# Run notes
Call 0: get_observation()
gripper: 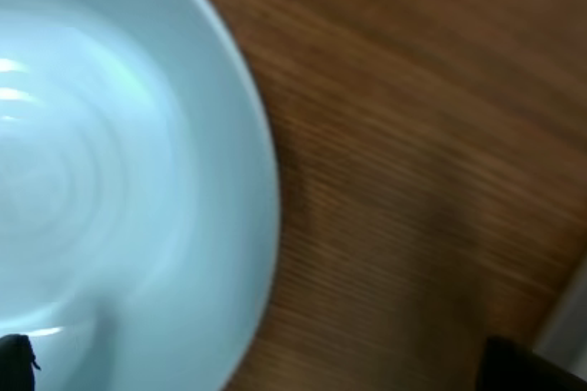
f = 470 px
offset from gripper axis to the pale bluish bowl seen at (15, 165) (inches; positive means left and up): (2.4, 1.1)
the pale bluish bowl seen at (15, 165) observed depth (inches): 4.6
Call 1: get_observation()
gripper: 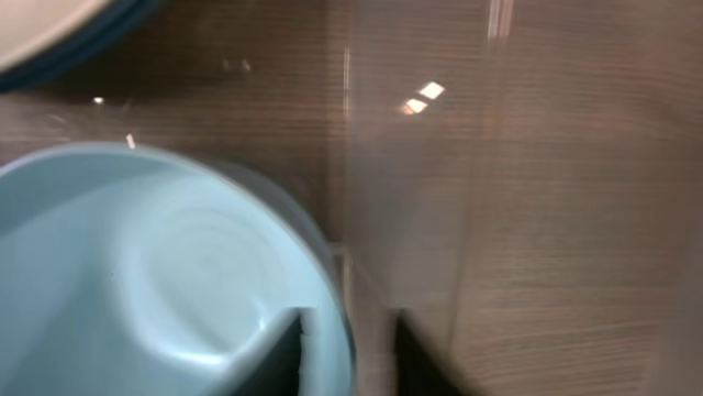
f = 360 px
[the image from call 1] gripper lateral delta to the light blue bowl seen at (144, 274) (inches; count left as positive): 3.7
